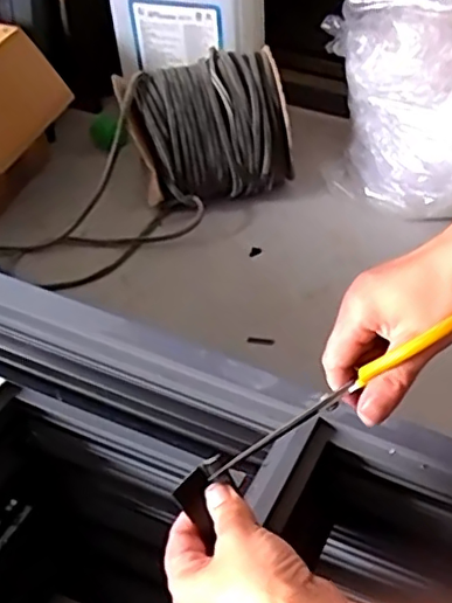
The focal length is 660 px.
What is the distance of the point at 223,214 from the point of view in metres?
1.36

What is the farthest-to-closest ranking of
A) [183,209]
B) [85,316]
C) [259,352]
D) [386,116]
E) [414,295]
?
[183,209]
[386,116]
[259,352]
[85,316]
[414,295]

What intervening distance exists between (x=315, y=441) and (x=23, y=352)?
291 mm

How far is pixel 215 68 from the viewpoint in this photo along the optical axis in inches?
50.27

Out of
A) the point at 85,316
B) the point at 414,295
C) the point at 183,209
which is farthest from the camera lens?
the point at 183,209

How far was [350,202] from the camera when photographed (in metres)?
1.35

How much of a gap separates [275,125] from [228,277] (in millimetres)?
296

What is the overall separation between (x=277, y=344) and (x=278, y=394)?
0.58 meters

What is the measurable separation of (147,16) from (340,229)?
56.2 cm

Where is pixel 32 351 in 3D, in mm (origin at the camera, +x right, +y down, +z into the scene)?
(-171, 47, 630)

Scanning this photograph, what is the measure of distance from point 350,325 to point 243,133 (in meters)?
0.90

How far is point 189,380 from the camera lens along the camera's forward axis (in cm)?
56.0

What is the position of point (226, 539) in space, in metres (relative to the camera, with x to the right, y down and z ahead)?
(0.001, 0.124, 0.342)

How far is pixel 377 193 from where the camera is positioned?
1321 millimetres

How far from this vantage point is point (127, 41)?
4.658ft

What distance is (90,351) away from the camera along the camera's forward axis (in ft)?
1.97

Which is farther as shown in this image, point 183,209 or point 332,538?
point 183,209

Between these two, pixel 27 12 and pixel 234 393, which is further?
pixel 27 12

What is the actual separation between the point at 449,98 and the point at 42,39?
0.84 metres

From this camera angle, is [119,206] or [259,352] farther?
[119,206]

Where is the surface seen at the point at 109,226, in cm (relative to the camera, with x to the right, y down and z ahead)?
(-21.3, -13.9, 132.0)

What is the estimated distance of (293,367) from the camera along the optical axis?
3.457ft

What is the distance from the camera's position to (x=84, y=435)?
643mm
